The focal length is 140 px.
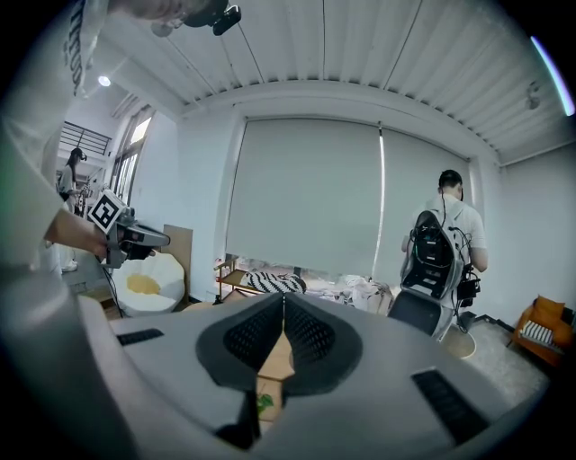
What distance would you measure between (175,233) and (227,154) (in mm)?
1203

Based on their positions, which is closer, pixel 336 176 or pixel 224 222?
pixel 336 176

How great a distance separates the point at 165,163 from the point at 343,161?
249.7 centimetres

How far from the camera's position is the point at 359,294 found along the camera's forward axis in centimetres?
118.3

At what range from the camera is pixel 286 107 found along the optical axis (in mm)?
1307

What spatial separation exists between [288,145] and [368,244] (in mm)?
1396

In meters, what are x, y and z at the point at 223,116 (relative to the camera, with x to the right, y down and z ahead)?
(-0.807, -1.430, 1.376)

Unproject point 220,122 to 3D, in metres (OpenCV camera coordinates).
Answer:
(-0.829, -1.328, 1.380)

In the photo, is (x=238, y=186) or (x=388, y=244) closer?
(x=388, y=244)

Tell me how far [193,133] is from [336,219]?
220.8 centimetres

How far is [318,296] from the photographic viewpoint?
4.378ft

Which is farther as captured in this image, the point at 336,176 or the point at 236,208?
the point at 236,208

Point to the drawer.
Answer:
(264, 393)

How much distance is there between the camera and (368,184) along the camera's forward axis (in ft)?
4.165

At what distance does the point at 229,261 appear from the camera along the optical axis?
1.193 metres

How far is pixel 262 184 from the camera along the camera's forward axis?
4.834 feet

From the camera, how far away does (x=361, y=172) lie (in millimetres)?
1280

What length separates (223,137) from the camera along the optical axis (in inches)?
53.77
